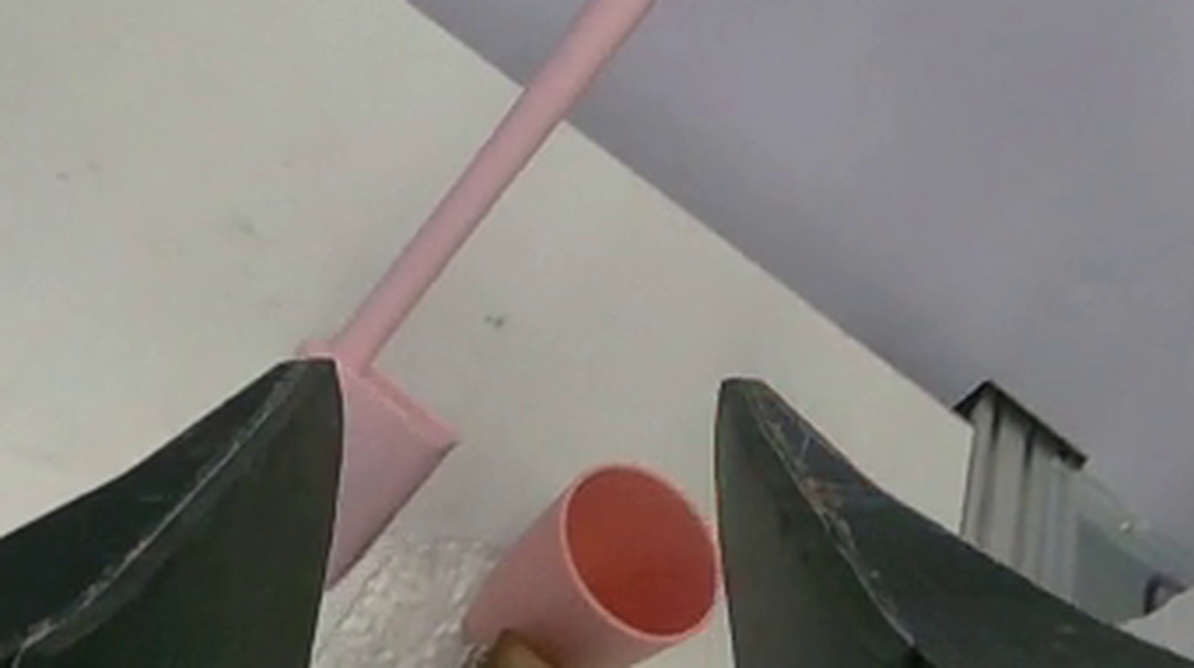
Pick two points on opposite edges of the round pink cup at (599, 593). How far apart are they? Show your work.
Physical span ≈ 8.7 cm
Endpoints: (545, 648), (688, 504)
Span in pixels = √((688 − 545)² + (648 − 504)²) = 203 px
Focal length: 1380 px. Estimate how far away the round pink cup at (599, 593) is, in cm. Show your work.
Distance = focal length × physical span ÷ span in pixels = 1380 × 8.7 ÷ 203 = 59.1 cm
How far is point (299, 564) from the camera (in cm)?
13.0
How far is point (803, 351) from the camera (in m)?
0.878
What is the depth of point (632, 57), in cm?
89.0
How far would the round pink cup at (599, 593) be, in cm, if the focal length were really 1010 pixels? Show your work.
Distance = focal length × physical span ÷ span in pixels = 1010 × 8.7 ÷ 203 = 43.3 cm
